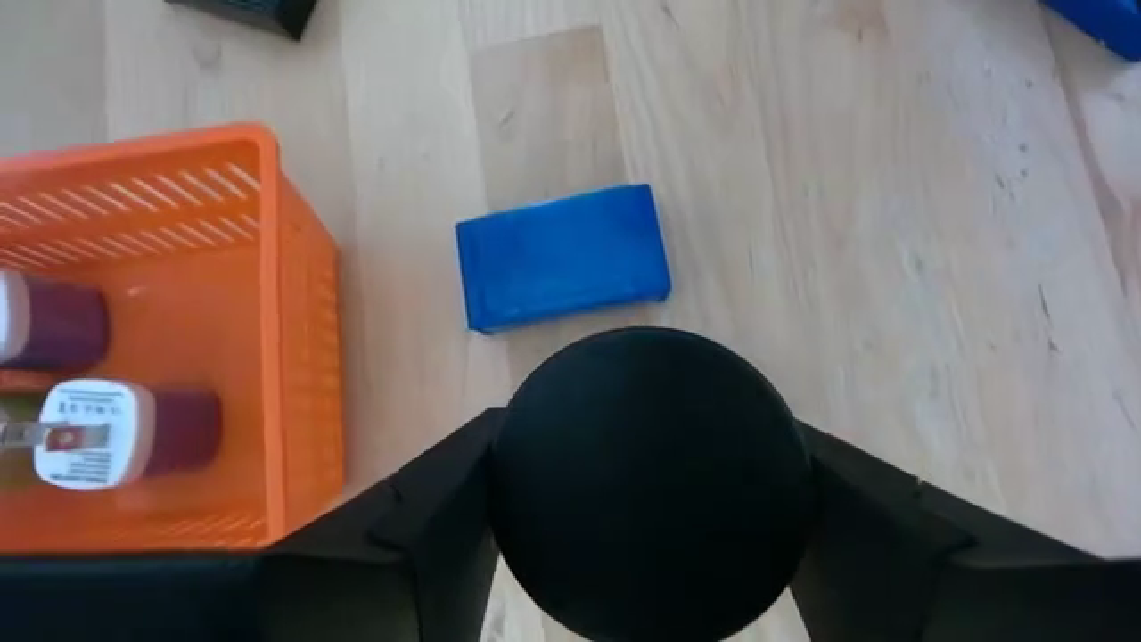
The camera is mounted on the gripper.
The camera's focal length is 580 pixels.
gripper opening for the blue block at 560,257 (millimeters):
33
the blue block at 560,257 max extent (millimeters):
59
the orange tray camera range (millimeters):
175
